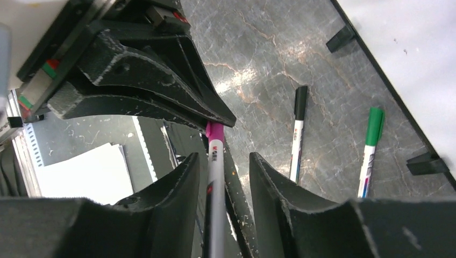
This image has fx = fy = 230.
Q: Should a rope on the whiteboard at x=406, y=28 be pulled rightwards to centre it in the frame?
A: no
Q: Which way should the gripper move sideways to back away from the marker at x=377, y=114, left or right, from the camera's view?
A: left
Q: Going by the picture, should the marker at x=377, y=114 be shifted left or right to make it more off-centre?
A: right
